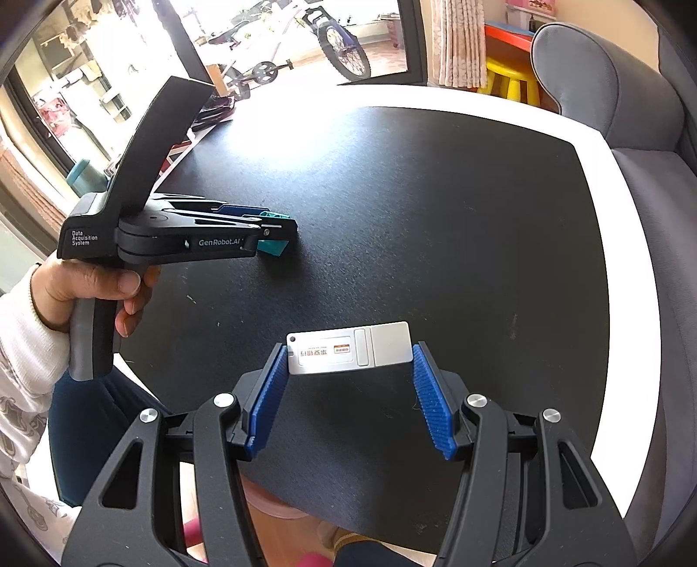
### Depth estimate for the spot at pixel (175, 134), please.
That's 0.104 meters.

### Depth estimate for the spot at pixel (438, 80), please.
That's 0.981 meters.

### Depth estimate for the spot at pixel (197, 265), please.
That's 0.249 meters.

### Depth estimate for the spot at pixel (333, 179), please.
That's 0.261 meters.

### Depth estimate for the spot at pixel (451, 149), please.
That's 0.250 meters.

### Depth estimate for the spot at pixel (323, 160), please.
That's 0.283 meters.

